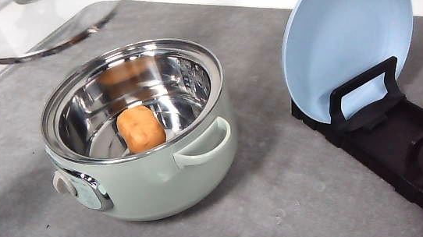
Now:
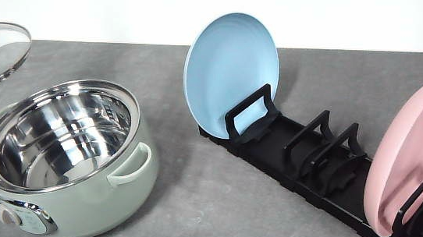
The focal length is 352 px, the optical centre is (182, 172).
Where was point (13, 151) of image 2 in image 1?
[79, 116]
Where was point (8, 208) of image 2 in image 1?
[64, 177]
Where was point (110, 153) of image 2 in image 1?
[181, 127]
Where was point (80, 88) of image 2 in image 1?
[157, 48]
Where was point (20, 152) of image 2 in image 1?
[87, 118]
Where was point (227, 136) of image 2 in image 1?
[328, 120]
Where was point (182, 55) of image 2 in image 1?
[280, 20]
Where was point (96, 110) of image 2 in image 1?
[172, 77]
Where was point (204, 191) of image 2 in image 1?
[289, 185]
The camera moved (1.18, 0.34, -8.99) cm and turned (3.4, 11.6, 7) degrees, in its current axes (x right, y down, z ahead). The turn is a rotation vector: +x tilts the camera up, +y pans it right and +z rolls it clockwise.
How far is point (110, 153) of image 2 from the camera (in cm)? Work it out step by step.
In image 1: (181, 127)
Lens distortion: small
Without the rotation = (181, 127) rotated by (-3.4, -11.6, -7) degrees = (105, 152)
Parallax in x = 105 − 110 = -5 px, too small to triangulate
Depth by eye ≈ 61.7 cm
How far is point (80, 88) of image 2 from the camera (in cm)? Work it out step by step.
In image 1: (157, 48)
Lens distortion: small
Without the rotation = (157, 48) rotated by (-3.4, -11.6, -7) degrees = (70, 75)
Parallax in y = 75 − 88 = -13 px
Pixels from centre = 75 − 172 = -97 px
Depth = (focal length × move down − pixels from centre × move ahead) / parallax = (352 × 0.34 − (-97) × (-8.99)) / (-13) = (119.68 − 872.03) / (-13) = -752.35 / (-13) = 57.9 cm
